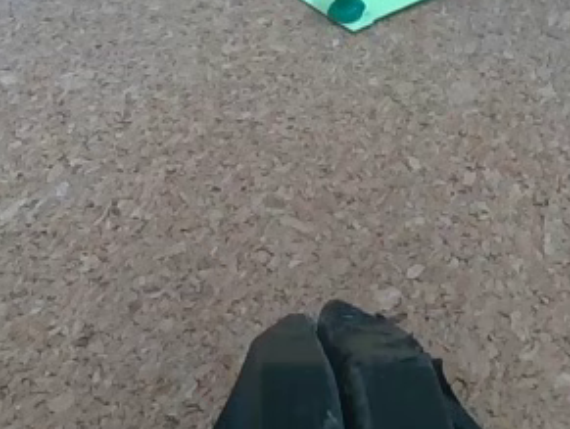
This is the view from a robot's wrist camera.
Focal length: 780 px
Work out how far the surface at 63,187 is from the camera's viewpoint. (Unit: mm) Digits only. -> 127
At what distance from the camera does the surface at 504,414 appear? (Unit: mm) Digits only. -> 99
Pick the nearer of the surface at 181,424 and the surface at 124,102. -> surface at 181,424
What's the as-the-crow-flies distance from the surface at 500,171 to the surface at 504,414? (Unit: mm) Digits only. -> 48
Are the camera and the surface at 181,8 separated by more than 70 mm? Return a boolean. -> True
